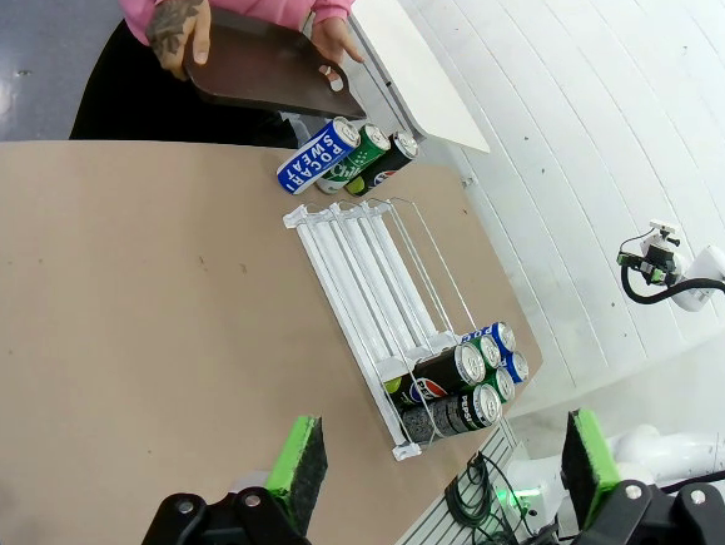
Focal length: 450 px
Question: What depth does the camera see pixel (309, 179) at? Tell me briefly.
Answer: Roughly 66 cm.

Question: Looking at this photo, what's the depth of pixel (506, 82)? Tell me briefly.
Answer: 198 cm.

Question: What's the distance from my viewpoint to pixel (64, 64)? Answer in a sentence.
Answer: It's about 143 cm away.

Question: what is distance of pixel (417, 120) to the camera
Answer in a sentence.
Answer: I'd estimate 117 cm.

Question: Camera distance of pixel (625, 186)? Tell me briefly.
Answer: Approximately 170 cm.

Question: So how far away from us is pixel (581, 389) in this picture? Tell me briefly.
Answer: Maybe 195 cm.

